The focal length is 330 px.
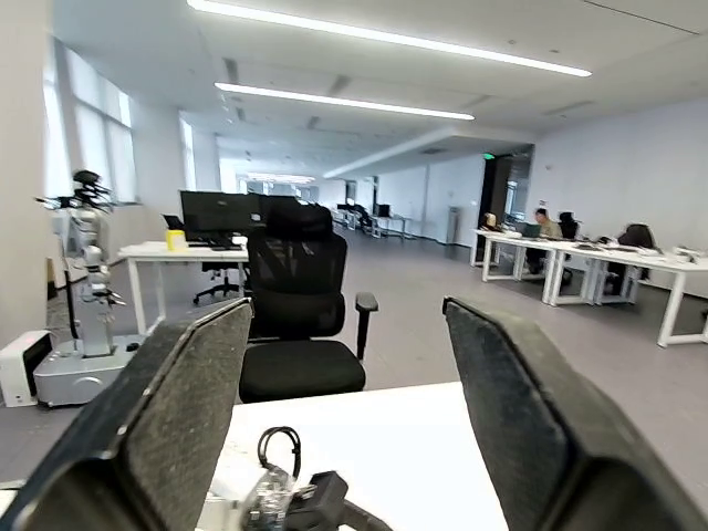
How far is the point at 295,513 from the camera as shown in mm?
256

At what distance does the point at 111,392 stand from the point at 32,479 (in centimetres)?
1.5

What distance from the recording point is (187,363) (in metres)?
0.067

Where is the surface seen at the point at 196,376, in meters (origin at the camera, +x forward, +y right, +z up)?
(0.070, -0.032, -0.019)

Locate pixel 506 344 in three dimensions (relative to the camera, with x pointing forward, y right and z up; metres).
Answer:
(0.067, 0.031, -0.011)

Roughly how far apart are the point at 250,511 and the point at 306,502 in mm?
45

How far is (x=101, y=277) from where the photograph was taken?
5.492ft

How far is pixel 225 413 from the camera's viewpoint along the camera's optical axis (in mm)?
84

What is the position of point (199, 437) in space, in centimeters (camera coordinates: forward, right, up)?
(7.1, -3.2, -3.2)

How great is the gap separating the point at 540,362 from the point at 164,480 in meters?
0.071

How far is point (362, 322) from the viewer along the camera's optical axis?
1380 millimetres

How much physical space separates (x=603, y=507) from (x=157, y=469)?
0.071m

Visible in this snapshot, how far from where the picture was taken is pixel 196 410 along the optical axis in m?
0.070

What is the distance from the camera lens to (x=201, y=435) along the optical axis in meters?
0.072

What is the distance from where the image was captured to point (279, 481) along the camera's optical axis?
28.6 cm

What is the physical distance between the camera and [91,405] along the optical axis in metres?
0.057
